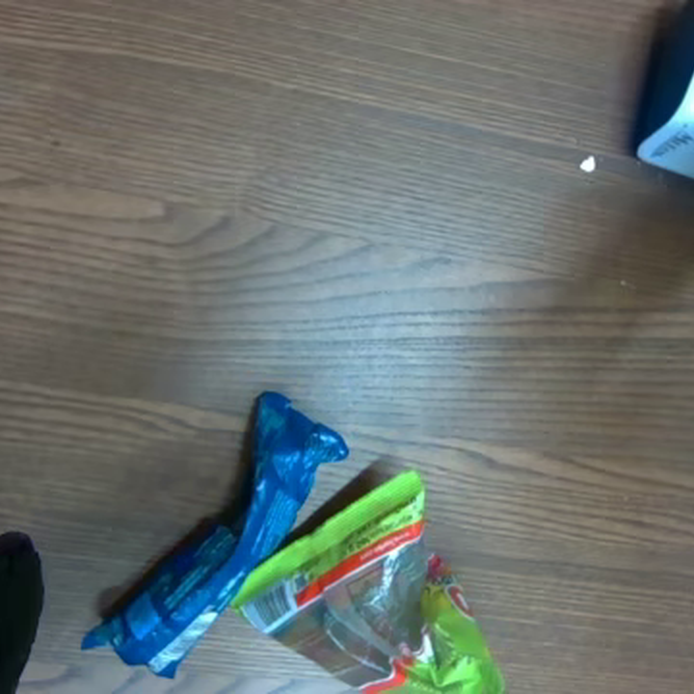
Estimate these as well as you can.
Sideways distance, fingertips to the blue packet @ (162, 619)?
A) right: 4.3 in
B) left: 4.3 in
B
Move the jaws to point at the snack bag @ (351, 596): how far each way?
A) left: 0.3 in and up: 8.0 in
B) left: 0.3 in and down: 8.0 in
B
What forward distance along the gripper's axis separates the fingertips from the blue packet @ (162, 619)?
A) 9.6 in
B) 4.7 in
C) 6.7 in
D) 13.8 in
C
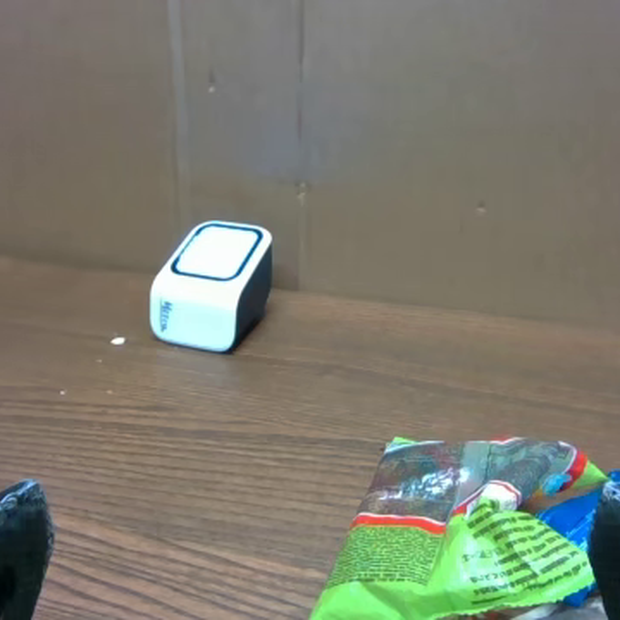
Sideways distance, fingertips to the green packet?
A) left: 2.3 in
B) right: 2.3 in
B
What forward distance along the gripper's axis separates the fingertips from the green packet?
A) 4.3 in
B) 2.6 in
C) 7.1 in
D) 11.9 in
A
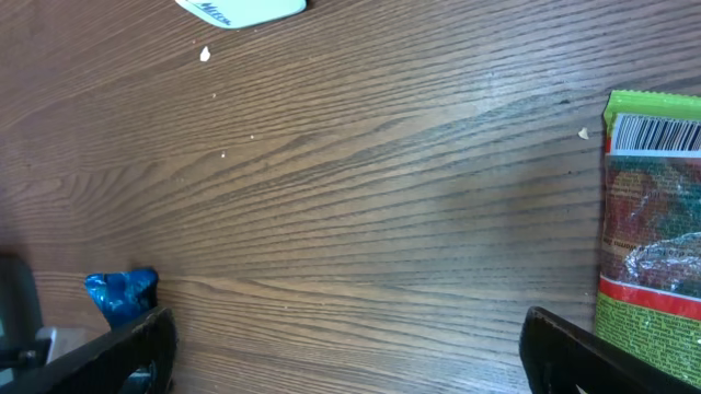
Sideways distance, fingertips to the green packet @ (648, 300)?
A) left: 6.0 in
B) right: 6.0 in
B
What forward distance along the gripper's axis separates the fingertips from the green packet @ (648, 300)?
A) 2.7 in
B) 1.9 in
A
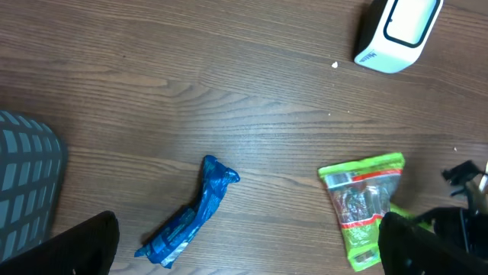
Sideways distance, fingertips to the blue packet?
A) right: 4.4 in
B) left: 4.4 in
B
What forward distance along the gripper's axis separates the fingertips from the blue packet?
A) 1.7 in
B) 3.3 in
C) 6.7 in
C
